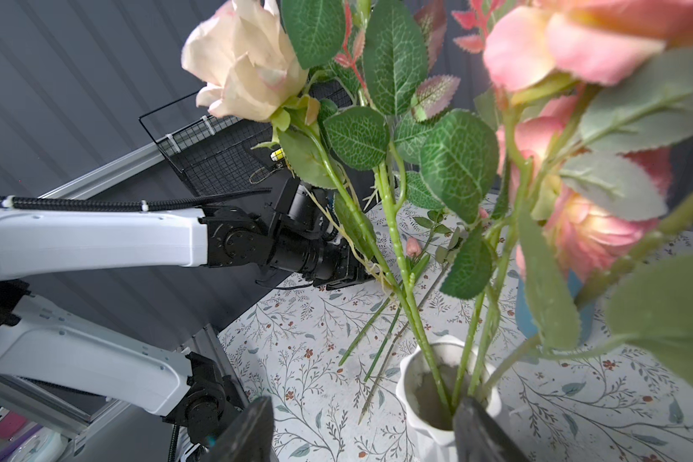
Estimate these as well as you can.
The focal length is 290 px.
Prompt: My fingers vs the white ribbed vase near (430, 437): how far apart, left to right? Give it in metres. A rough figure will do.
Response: right 0.04 m

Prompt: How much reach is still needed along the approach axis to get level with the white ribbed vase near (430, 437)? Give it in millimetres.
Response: about 51 mm

